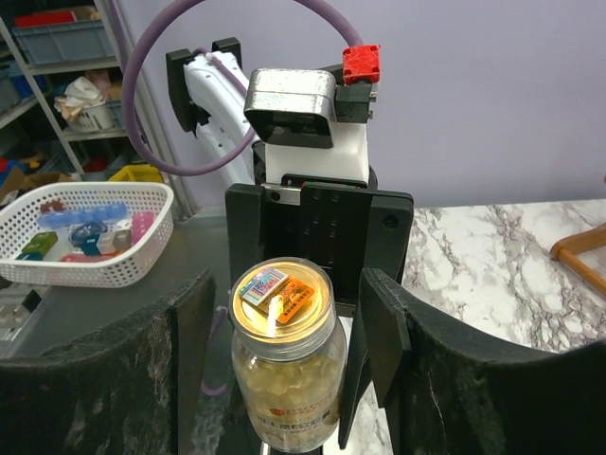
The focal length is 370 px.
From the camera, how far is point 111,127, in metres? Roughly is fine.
Point 111,127 sits about 2.12 m away.
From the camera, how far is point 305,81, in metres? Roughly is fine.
Point 305,81 sits about 0.17 m away.
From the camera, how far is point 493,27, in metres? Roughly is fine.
Point 493,27 sits about 0.58 m away.
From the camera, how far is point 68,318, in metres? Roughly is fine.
Point 68,318 sits about 0.62 m away.
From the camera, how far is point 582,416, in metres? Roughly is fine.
Point 582,416 sits about 0.04 m away.
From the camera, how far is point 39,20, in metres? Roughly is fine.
Point 39,20 sits about 1.79 m away.
